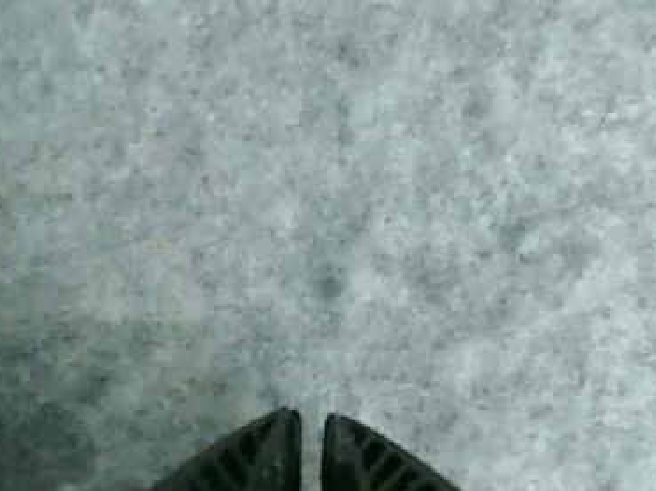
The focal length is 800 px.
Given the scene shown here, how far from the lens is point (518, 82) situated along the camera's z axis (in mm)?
143

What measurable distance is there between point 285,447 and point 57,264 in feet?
0.184

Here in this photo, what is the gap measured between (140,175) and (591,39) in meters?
0.084

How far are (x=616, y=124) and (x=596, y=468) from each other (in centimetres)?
6.0

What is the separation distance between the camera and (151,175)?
14.2cm

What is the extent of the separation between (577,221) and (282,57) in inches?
2.36

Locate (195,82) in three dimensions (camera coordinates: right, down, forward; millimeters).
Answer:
(-23, -29, 145)

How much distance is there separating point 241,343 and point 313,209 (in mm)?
26

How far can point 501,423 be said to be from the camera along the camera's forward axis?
0.432 feet

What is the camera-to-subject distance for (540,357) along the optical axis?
134 millimetres

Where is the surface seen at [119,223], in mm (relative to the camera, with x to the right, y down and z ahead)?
(-36, -4, 140)

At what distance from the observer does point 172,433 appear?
13.3 cm

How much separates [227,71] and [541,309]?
70mm

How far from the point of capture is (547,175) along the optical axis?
140mm

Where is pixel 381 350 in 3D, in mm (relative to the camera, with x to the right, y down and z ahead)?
(9, 18, 135)

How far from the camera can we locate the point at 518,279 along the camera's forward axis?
13.6cm

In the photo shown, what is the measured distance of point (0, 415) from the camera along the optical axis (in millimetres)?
134

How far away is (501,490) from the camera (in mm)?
130
